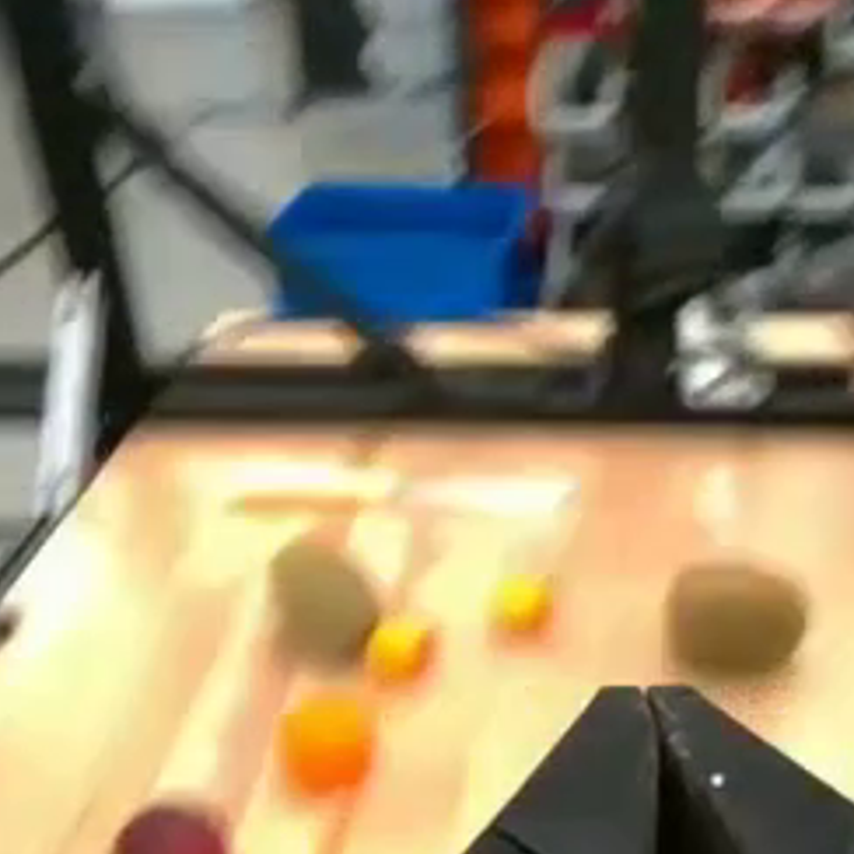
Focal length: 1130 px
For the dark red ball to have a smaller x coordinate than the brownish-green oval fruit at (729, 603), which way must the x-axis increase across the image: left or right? right
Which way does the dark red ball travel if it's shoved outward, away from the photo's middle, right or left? left
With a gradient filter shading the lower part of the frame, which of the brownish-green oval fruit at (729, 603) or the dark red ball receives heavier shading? the dark red ball
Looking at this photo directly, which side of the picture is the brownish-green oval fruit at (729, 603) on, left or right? right
